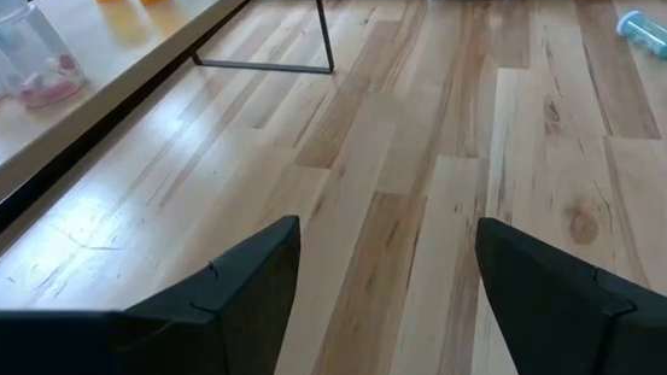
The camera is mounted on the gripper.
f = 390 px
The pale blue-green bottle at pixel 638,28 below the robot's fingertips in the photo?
no

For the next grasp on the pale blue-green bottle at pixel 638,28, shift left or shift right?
right

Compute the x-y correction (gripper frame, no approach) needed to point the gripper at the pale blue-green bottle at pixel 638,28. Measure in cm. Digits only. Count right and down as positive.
28.2, -5.5

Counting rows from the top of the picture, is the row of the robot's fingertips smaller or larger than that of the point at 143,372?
smaller

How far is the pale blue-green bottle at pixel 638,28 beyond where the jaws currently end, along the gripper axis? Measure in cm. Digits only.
33.9

